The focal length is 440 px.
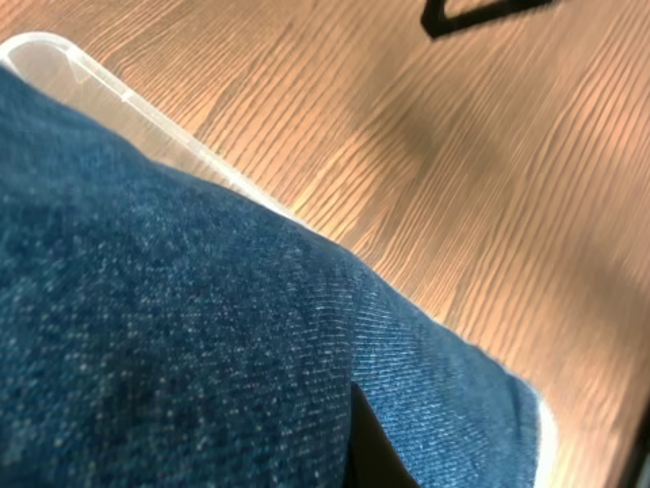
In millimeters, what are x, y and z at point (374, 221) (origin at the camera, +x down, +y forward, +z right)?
(-21, 410, 45)

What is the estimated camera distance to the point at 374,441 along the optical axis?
6.7cm

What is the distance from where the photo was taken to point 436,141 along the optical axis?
44.7cm

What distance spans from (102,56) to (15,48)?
0.17 m

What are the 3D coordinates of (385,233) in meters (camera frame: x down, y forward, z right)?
(-0.009, 0.409, 0.054)

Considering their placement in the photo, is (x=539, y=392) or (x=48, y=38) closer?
(x=48, y=38)

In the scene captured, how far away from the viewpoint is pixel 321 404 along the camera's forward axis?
0.247 ft

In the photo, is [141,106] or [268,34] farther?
[268,34]

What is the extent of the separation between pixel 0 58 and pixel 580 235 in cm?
49.9

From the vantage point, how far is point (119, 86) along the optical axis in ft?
0.82

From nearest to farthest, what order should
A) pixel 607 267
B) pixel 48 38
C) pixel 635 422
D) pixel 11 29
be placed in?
pixel 48 38, pixel 11 29, pixel 635 422, pixel 607 267

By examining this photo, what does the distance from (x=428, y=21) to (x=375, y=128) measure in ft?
0.62

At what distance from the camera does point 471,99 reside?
47.0 centimetres

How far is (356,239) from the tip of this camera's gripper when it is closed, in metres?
0.31

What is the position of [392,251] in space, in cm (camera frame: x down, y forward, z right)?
(0.7, 40.6, 6.0)

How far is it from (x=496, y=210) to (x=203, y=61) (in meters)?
0.32

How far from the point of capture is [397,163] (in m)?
0.43

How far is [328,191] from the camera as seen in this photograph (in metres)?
0.41

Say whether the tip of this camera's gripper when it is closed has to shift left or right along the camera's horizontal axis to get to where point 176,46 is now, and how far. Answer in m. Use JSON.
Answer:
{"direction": "left", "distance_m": 0.135}

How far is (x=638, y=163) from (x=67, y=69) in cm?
55.1

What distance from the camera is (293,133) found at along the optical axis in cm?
41.5

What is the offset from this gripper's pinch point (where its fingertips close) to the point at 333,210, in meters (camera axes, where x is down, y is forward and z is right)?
(-0.064, 0.309, 0.015)

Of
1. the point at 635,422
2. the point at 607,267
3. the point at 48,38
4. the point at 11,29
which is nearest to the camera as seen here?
the point at 48,38

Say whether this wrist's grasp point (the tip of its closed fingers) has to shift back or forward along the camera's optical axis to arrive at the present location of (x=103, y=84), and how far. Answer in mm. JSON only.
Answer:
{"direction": "forward", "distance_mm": 155}

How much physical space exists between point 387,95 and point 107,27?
279mm

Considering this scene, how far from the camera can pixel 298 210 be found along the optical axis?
0.40 m

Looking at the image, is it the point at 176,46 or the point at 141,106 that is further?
the point at 176,46
